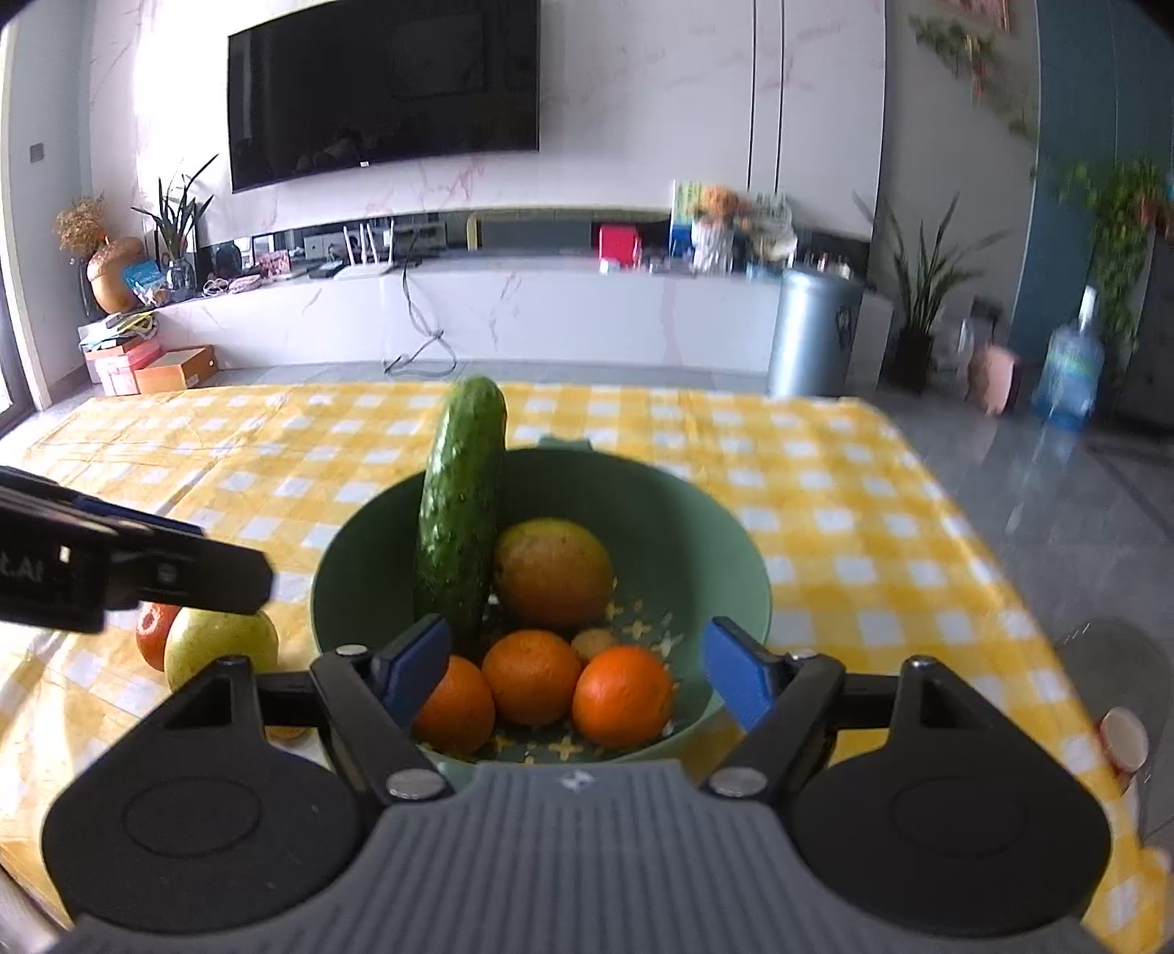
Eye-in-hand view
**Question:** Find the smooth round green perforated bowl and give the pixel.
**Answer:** (734, 556)

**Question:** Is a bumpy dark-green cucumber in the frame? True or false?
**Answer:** true

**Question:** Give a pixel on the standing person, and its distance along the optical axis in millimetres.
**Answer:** I can't see the standing person here.

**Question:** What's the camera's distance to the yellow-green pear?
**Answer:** 211 mm

